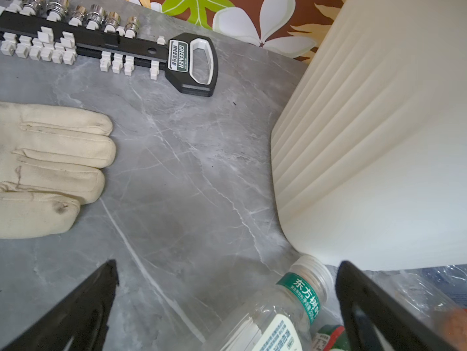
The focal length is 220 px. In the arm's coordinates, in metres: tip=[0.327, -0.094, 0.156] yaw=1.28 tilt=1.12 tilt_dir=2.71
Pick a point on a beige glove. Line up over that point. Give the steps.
Beige glove: at (2, 161)
Where the gripper would land: (179, 304)
Offset right in the image ≈ -0.180 m
Offset up in the image ≈ 0.105 m
Image right, in the arm's axes = (cos(yaw), sin(yaw)) = (cos(1.28), sin(1.28)) = (0.287, 0.958)
Image up, in the arm's axes = (-sin(yaw), cos(yaw)) = (-0.958, 0.287)
Move = offset right × image right + offset up × image up = -0.180 × (0.287, 0.958) + 0.105 × (-0.958, 0.287) = (-0.152, -0.142) m
Target = tip + move = (0.327, -0.094) + (-0.152, -0.142) = (0.175, -0.236) m
Length of the move = √((-0.152)² + (-0.142)²) = 0.208 m
Already lined up (within 0.02 m)? 0.208 ≥ 0.02, so no
